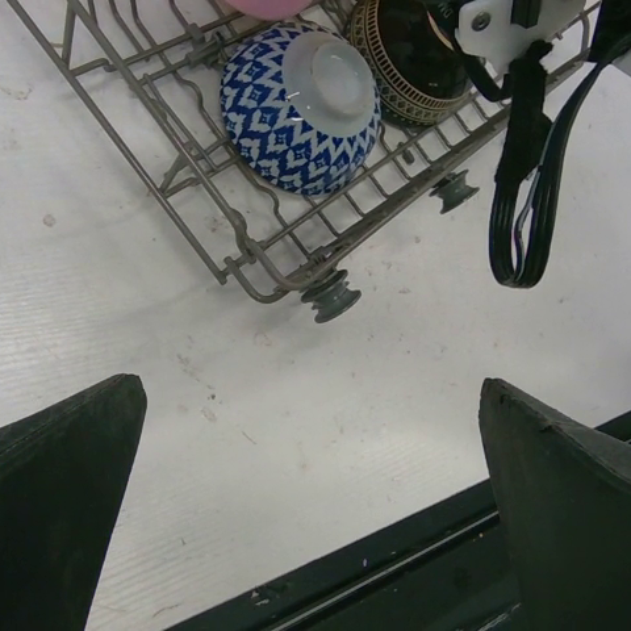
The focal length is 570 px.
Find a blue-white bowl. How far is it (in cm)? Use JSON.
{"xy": [299, 95], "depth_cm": 34.5}
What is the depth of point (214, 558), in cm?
33.5
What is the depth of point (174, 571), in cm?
32.3
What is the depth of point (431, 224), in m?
0.455
